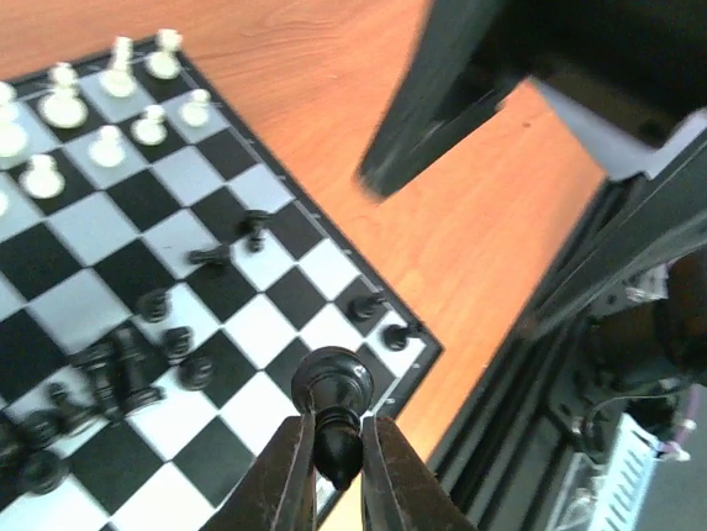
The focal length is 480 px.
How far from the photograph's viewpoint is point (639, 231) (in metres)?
0.10

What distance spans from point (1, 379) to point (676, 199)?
0.24m

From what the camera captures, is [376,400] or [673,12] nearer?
[673,12]

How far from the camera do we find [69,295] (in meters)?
0.22

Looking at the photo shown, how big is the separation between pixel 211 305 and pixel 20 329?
0.09m

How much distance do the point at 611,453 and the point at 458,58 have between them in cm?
37.7

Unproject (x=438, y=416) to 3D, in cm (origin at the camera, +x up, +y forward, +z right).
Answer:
(-10.0, 32.0, 5.6)

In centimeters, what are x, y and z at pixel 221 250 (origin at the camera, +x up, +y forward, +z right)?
(0.8, 25.8, -7.1)

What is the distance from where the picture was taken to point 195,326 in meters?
0.24

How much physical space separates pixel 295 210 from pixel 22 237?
0.15 m

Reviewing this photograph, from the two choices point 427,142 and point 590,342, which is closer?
point 427,142

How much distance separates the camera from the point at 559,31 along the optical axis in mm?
150

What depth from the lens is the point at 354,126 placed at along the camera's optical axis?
0.39 meters

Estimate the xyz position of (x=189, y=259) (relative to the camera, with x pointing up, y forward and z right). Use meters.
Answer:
(0.003, 0.255, -0.088)

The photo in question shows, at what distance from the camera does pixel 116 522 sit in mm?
196

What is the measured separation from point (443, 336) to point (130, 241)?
0.22m

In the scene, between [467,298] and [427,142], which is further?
[467,298]

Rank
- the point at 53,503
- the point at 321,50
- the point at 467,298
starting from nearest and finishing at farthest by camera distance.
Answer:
1. the point at 53,503
2. the point at 467,298
3. the point at 321,50

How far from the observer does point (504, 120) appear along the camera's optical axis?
511 millimetres

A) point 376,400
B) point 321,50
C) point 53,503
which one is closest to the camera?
point 53,503

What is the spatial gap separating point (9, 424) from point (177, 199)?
0.14 metres

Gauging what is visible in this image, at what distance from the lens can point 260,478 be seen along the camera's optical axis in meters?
0.07

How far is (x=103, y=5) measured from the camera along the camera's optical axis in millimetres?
315
